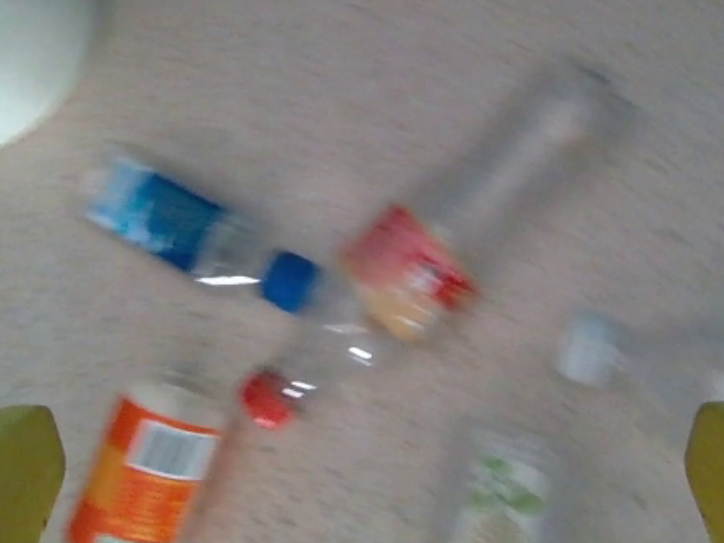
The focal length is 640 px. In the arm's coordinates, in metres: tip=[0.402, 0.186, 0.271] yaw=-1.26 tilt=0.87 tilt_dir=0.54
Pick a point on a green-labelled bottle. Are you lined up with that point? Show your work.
Green-labelled bottle: pixel (498, 526)
Going straight down, the gripper lands at: (492, 446)
Offset right in the image ≈ 0.001 m
Offset up in the image ≈ -0.031 m
Image right, in the arm's axes = (cos(yaw), sin(yaw)) = (cos(-1.26), sin(-1.26)) = (0.306, -0.952)
Image up, in the arm's axes = (-sin(yaw), cos(yaw)) = (0.952, 0.306)
Move = offset right × image right + offset up × image up = 0.001 × (0.306, -0.952) + (-0.031) × (0.952, 0.306) = (-0.029, -0.010) m
Target = tip + move = (0.402, 0.186) + (-0.029, -0.010) = (0.373, 0.176) m
Distance to move = √((-0.029)² + (-0.010)²) = 0.031 m
Lined up (within 0.02 m)? 0.031 ≥ 0.02, so no
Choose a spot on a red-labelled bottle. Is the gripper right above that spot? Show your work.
Red-labelled bottle: pixel (409, 275)
Going straight down, the gripper lands at: (492, 446)
Offset right in the image ≈ -0.031 m
Offset up in the image ≈ 0.074 m
Image right, in the arm's axes = (cos(yaw), sin(yaw)) = (cos(-1.26), sin(-1.26)) = (0.306, -0.952)
Image up, in the arm's axes = (-sin(yaw), cos(yaw)) = (0.952, 0.306)
Move = offset right × image right + offset up × image up = -0.031 × (0.306, -0.952) + 0.074 × (0.952, 0.306) = (0.061, 0.052) m
Target = tip + move = (0.402, 0.186) + (0.061, 0.052) = (0.463, 0.238) m
Distance to move = √(0.061² + 0.052²) = 0.080 m
Lined up (within 0.02 m)? 0.080 ≥ 0.02, so no
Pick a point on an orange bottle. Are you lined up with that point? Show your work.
Orange bottle: pixel (143, 487)
Going straight down, the gripper lands at: (492, 446)
Offset right in the image ≈ -0.167 m
Offset up in the image ≈ -0.018 m
Image right, in the arm's axes = (cos(yaw), sin(yaw)) = (cos(-1.26), sin(-1.26)) = (0.306, -0.952)
Image up, in the arm's axes = (-sin(yaw), cos(yaw)) = (0.952, 0.306)
Move = offset right × image right + offset up × image up = -0.167 × (0.306, -0.952) + (-0.018) × (0.952, 0.306) = (-0.068, 0.153) m
Target = tip + move = (0.402, 0.186) + (-0.068, 0.153) = (0.334, 0.339) m
Distance to move = √((-0.068)² + 0.153²) = 0.167 m
Lined up (within 0.02 m)? 0.167 ≥ 0.02, so no
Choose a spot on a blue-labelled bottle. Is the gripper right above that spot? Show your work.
Blue-labelled bottle: pixel (159, 212)
Going straight down, the gripper lands at: (492, 446)
Offset right in the image ≈ -0.172 m
Offset up in the image ≈ 0.122 m
Image right, in the arm's axes = (cos(yaw), sin(yaw)) = (cos(-1.26), sin(-1.26)) = (0.306, -0.952)
Image up, in the arm's axes = (-sin(yaw), cos(yaw)) = (0.952, 0.306)
Move = offset right × image right + offset up × image up = -0.172 × (0.306, -0.952) + 0.122 × (0.952, 0.306) = (0.064, 0.201) m
Target = tip + move = (0.402, 0.186) + (0.064, 0.201) = (0.466, 0.387) m
Distance to move = √(0.064² + 0.201²) = 0.211 m
Lined up (within 0.02 m)? 0.211 ≥ 0.02, so no
